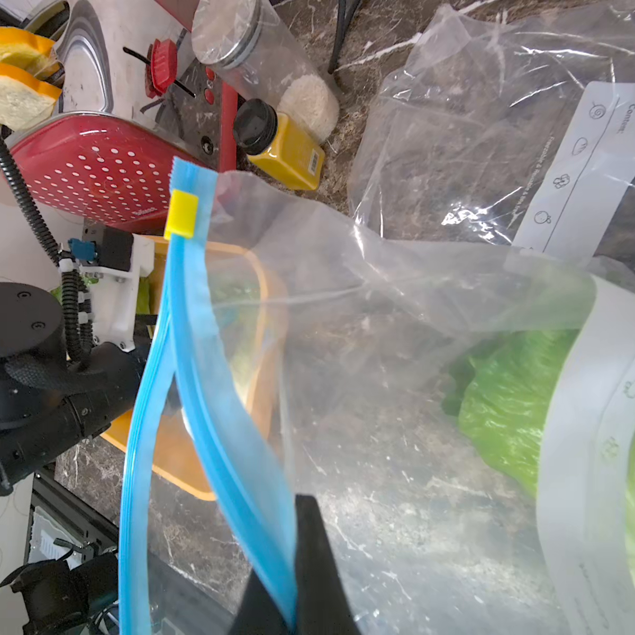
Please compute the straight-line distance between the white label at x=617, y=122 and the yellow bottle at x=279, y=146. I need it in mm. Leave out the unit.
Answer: 261
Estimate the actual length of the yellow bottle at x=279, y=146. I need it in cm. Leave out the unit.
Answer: 10.4
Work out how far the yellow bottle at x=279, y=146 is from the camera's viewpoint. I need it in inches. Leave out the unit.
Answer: 12.8
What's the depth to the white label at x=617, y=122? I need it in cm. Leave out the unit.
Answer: 26.1
